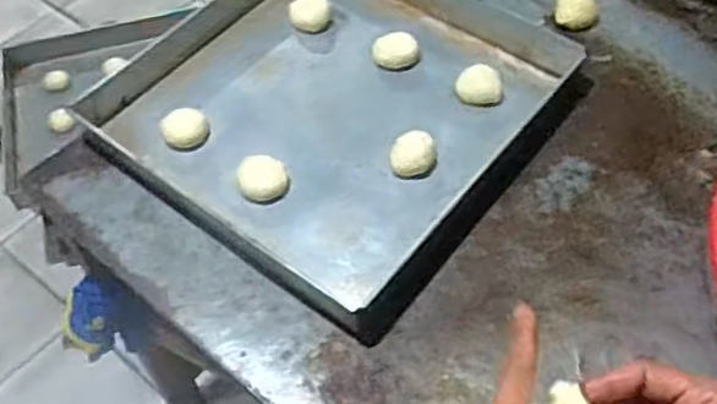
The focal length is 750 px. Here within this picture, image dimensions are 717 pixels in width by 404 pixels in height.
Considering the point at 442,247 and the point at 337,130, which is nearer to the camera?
the point at 442,247

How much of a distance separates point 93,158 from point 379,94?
36.6 centimetres

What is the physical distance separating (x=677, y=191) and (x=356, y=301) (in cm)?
40.9

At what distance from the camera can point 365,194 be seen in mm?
885

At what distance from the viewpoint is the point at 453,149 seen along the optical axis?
2.997 ft

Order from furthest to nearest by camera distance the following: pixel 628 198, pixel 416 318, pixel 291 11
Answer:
pixel 291 11
pixel 628 198
pixel 416 318

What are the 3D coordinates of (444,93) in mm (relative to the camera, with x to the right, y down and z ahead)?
(112, -141, 980)

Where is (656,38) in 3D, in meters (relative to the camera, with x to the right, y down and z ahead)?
(0.416, -0.228, 1.050)

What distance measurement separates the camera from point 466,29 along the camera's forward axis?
105.0 cm

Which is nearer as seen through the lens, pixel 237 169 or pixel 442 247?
pixel 442 247

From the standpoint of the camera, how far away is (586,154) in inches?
35.22

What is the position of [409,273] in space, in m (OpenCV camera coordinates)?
(0.052, 0.073, 0.770)

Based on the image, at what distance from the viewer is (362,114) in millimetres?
964

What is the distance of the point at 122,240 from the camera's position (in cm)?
84.8

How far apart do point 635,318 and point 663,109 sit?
305 mm

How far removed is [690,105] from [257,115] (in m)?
0.546

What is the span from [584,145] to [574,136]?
0.015m

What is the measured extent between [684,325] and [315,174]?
1.436ft

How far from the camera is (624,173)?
2.905 ft

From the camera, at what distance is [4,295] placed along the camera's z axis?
5.505ft

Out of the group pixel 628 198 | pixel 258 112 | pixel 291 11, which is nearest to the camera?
pixel 628 198

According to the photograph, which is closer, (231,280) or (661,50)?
(231,280)

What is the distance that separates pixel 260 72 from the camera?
99.3cm
